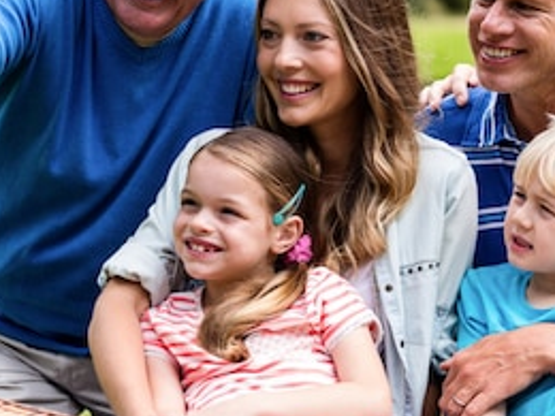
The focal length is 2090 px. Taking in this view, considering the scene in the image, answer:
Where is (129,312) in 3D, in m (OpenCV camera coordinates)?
(-0.28, 0.20, 4.06)

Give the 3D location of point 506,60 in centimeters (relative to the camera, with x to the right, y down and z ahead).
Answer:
(45, -29, 409)

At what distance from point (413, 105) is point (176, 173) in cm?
49

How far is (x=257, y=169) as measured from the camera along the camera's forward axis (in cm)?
400

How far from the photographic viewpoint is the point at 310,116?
4079 mm

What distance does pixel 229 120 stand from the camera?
4.40 meters

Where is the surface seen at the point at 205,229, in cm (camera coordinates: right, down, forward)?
(-13, 4, 397)

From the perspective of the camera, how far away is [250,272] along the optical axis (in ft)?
13.2

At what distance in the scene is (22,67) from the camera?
4.34 metres

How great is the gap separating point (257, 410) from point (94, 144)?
79 cm

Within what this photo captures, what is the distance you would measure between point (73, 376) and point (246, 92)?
71cm

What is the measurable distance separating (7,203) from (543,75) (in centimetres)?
115

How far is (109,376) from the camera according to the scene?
397 cm

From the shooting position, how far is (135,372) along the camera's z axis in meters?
3.95

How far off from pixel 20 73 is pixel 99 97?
0.17 m

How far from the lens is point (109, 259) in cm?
422

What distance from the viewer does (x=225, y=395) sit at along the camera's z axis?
391cm

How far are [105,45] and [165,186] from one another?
36 centimetres
